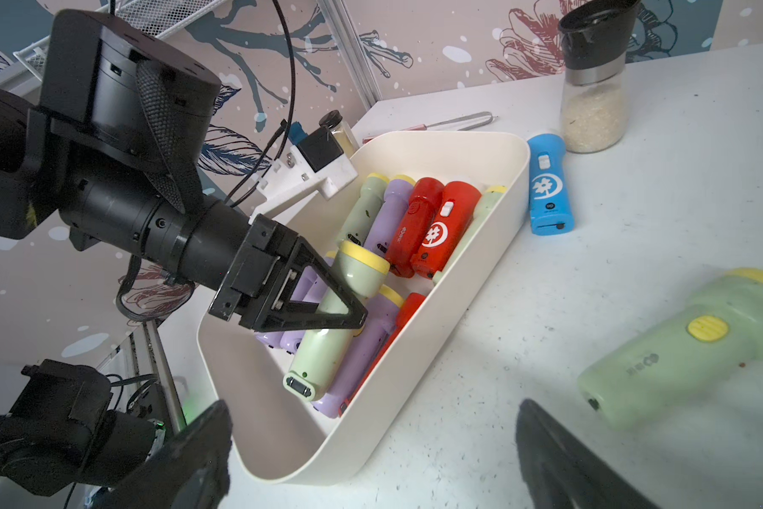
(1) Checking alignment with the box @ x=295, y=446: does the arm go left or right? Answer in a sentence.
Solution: Pretty sure it's left.
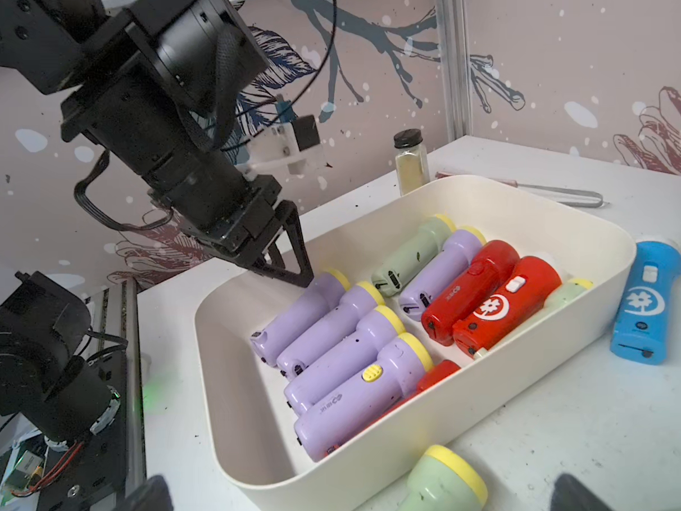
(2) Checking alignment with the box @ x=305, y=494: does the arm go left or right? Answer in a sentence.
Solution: Pretty sure it's left.
